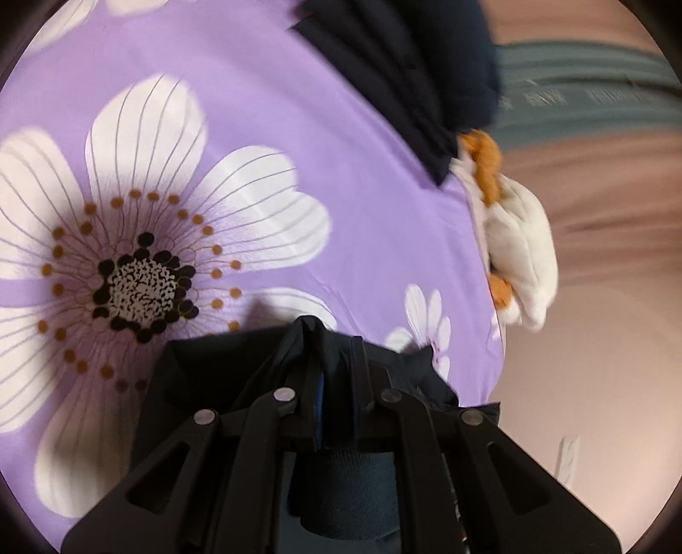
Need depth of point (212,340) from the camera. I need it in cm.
Close to 10.9 cm.
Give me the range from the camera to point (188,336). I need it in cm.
Maybe 10.3 cm.
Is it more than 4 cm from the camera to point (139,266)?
yes
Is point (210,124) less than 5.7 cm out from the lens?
no
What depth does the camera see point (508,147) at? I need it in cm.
Its depth is about 83.1 cm.
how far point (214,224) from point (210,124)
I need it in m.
~0.062 m
